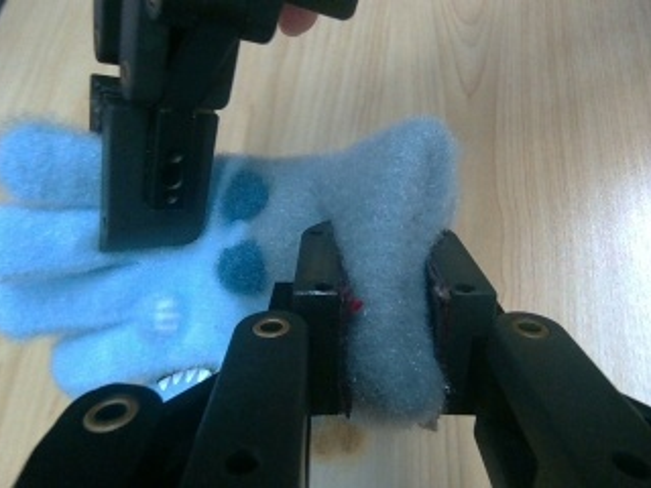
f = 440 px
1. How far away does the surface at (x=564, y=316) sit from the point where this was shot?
16.6 centimetres
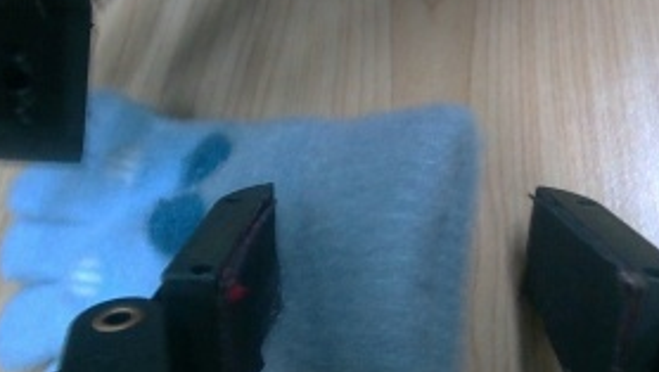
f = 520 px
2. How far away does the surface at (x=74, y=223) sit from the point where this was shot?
13.6 centimetres
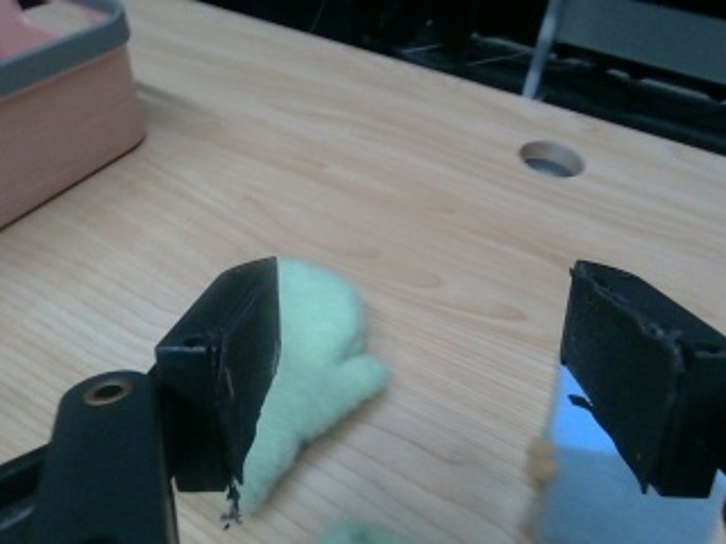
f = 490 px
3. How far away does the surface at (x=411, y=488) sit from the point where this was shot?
20.4 centimetres
